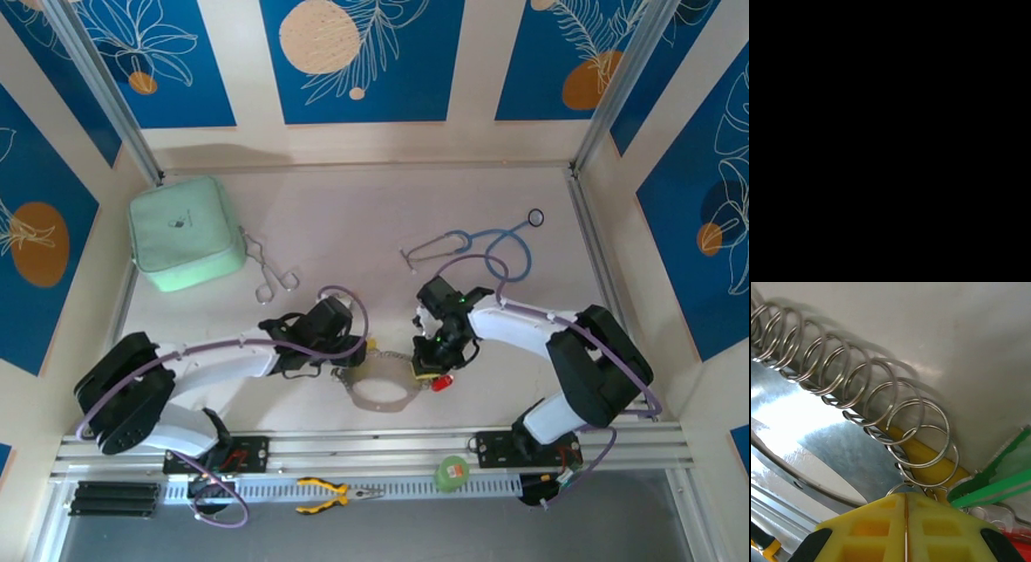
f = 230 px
(1) left or right of the jaws: the green tag located at (1021,477)
Solution: right
(2) You're trying to reach the coil located at (864,387). Move left or right?
Solution: left
(3) Tell me whether the coil located at (864,387) is above or below the gripper axis in the wrist view, and how far. Answer in m.
Solution: up: 0.047
